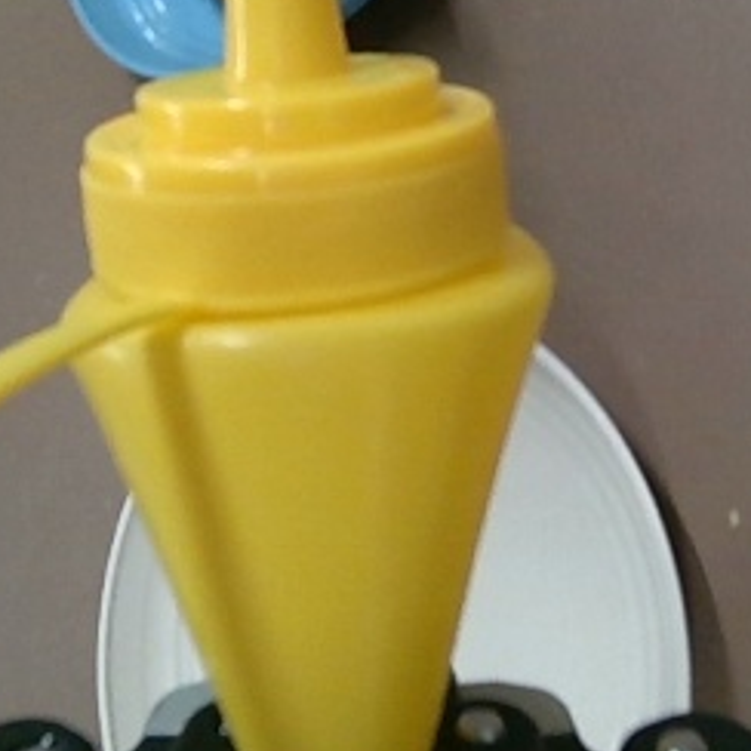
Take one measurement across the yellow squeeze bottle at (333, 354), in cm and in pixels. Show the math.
Real size ≈ 3.6 cm
Edges: (85, 291), (514, 400)
Apparent size = √((514 - 85)² + (400 - 291)²) = 443 px
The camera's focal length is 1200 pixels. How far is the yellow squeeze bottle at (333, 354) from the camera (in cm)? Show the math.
Distance = focal length × real size / apparent size = 1200 × 3.6 / 443 = 9.8 cm
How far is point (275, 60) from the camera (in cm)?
9.6
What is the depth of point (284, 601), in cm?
9.5
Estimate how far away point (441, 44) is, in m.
0.384
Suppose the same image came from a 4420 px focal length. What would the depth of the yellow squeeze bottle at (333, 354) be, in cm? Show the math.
Distance = focal length × real size / apparent size = 4420 × 3.6 / 443 = 35.9 cm
